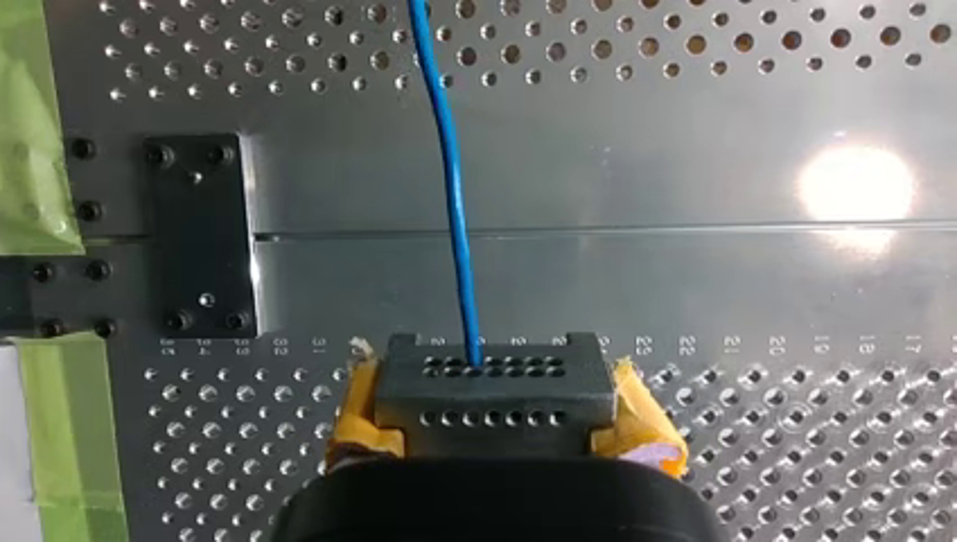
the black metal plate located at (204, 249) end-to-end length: 9.8 cm
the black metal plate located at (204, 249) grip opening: 4.8 cm
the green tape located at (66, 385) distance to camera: 35.9 cm
